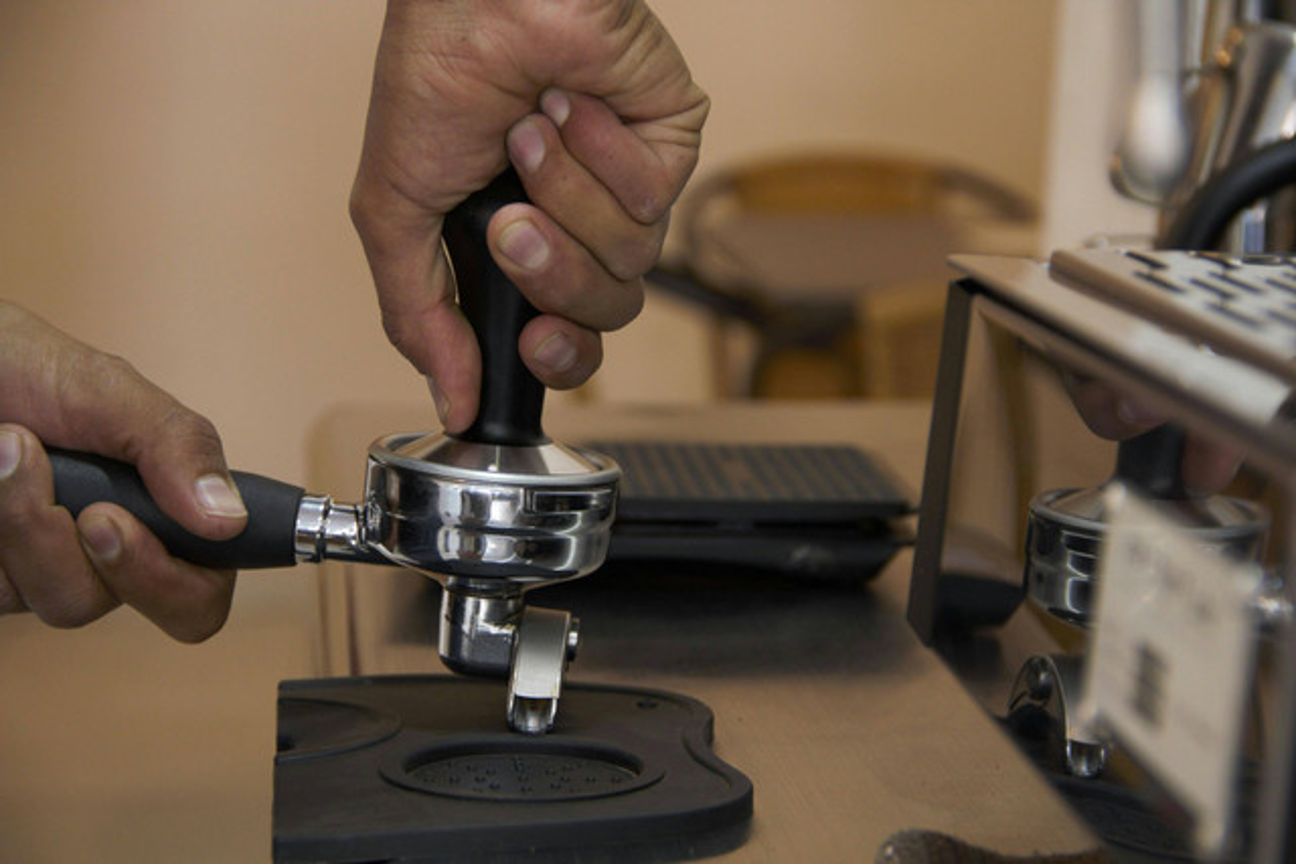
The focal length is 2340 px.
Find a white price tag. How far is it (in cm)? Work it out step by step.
Pixel: (1173, 656)
Edges: (1145, 502), (1205, 850)
Size in the image = √((1205 - 1145)² + (850 - 502)²) = 353 px
Real size ≈ 8.6 cm
Distance from the camera = focal length · real size / size in the image = 2340 · 8.6 / 353 = 57.0 cm
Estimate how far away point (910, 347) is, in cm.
228.0
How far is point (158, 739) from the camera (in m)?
0.89
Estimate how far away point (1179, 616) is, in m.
0.56
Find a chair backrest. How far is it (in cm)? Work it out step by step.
Pixel: (833, 211)
Edges: (675, 223), (1027, 199)
Size in the image = √((1027 - 675)² + (223 - 199)²) = 353 px
Real size ≈ 47.1 cm
Distance from the camera = focal length · real size / size in the image = 2340 · 47.1 / 353 = 312.2 cm
